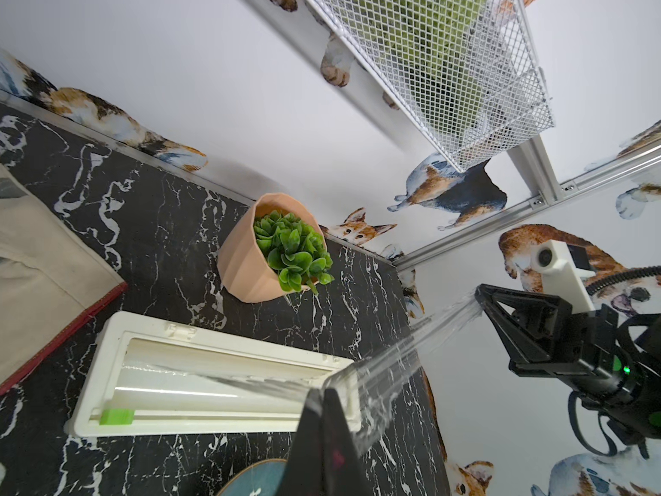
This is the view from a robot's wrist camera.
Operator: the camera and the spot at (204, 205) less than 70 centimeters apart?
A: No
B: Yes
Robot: B
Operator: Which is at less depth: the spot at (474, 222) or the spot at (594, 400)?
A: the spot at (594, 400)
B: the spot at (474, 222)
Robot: A
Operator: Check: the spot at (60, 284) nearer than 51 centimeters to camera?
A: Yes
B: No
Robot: A
